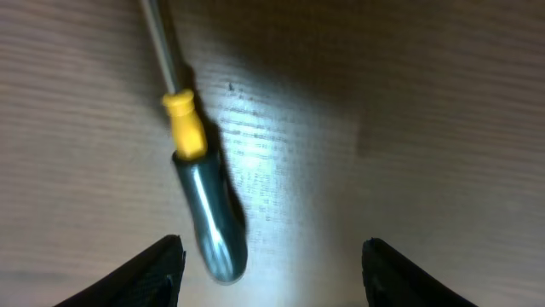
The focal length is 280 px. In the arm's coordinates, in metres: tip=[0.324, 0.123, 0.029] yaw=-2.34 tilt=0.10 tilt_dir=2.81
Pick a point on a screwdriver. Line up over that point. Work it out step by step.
Screwdriver: at (220, 234)
Spot straight below the gripper: (268, 180)
Error right in the image ~ -0.022 m
Error up in the image ~ -0.019 m
Image right, in the arm's axes = (cos(yaw), sin(yaw)) = (cos(-2.34), sin(-2.34)) = (-0.696, -0.718)
Image up, in the arm's axes = (-sin(yaw), cos(yaw)) = (0.718, -0.696)
Move = error right * image right + error up * image up = -0.022 * (-0.696, -0.718) + (-0.019) * (0.718, -0.696) = (0.002, 0.029) m
Target = tip + move = (0.324, 0.123) + (0.002, 0.029) = (0.326, 0.152) m
Distance to move = sqrt(0.002**2 + 0.029**2) = 0.029 m
Lined up before moving (within 0.02 m)? 0.029 >= 0.02, so no
